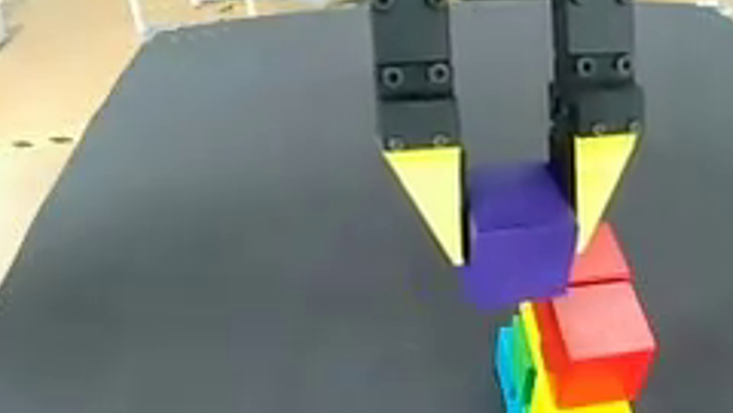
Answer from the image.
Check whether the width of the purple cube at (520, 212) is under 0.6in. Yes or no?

No.

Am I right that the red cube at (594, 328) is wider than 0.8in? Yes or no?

Yes.

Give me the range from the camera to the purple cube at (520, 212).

It's 7.2in away.

